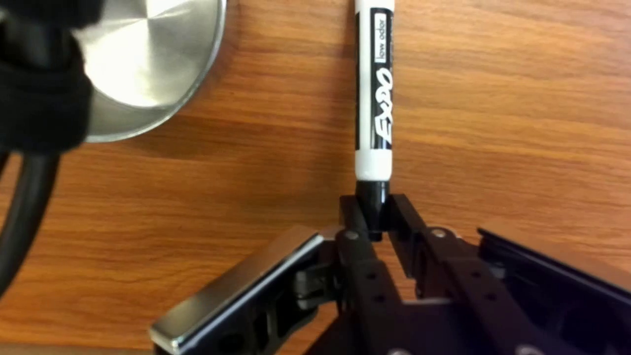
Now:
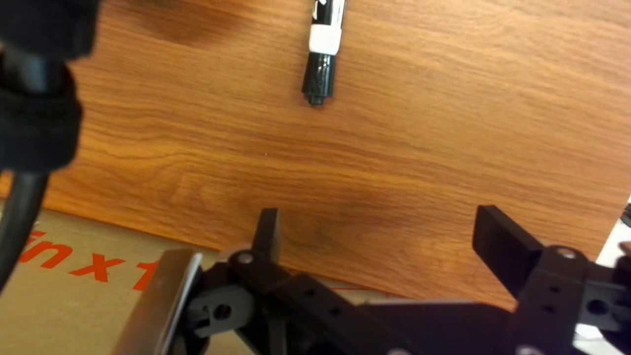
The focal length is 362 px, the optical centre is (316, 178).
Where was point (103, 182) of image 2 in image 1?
[112, 309]
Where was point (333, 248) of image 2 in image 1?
hidden
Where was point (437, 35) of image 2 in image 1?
[451, 113]
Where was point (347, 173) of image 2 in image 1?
hidden
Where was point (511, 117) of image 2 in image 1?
[535, 181]
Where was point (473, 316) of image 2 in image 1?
on the gripper
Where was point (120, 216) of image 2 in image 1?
[136, 340]
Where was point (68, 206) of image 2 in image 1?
[77, 339]
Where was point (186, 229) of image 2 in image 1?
hidden
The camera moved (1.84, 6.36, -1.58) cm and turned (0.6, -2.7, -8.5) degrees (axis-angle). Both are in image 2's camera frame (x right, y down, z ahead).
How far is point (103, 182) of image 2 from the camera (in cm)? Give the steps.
Match in image 1: (112, 309)
Lens distortion: small
With the camera's turn undone = (112, 309) rotated by (-0.6, 2.7, 8.5) degrees = (116, 280)
Parallax in y = 280 − 182 = 98 px
Pixels from centre = 280 − 178 = 102 px
Depth = (focal length × move down − pixels from centre × move ahead) / parallax = (362 × 6.36 − 102 × (-1.58)) / 98 = (2302.32 − (-161.16)) / 98 = 2463.48 / 98 = 25.1 cm
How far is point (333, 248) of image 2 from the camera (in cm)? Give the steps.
Match in image 1: hidden, so can't triangulate
Depth by eye ≈ 26.0 cm
